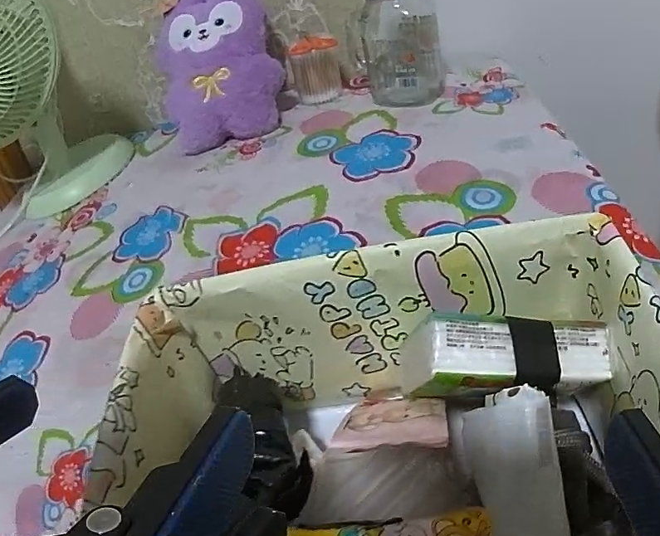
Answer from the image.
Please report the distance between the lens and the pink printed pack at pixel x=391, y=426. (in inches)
About 7.0 inches.
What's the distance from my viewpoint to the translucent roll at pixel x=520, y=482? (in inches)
About 5.8 inches.
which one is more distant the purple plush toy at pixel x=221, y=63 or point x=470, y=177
The purple plush toy at pixel x=221, y=63.
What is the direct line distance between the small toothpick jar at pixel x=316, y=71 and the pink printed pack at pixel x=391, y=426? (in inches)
About 19.1 inches.
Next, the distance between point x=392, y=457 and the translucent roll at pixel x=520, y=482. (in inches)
About 1.8 inches.
